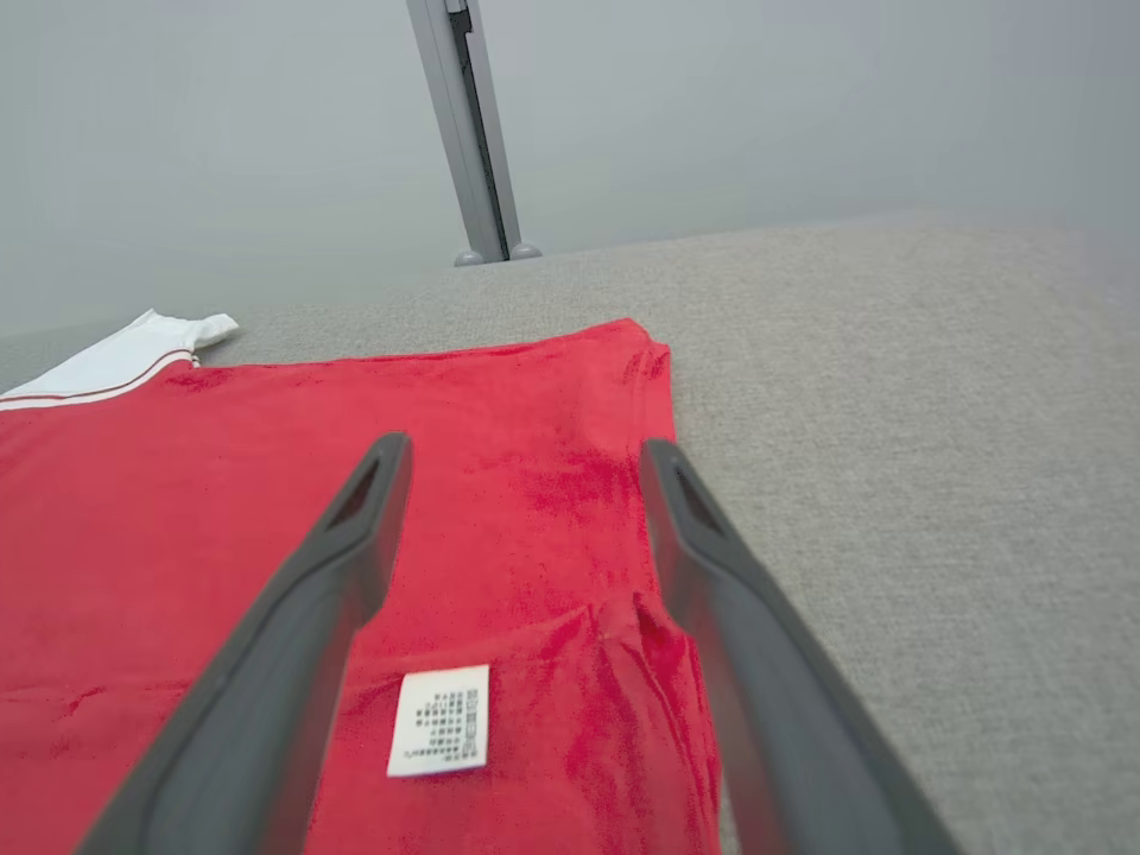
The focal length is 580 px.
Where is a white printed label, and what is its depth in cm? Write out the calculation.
Pixel: (442, 702)
Edge pixels: (437, 772), (439, 671)
Span in pixels = √((439 - 437)² + (772 - 671)²) = 101 px
True span ≈ 2.7 cm
Depth = focal length · true span / span in pixels = 580 · 2.7 / 101 = 15.5 cm
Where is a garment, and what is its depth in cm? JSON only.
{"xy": [83, 530], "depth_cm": 25.6}
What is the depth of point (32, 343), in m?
0.454
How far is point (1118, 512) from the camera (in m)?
0.183
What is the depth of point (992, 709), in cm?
15.0
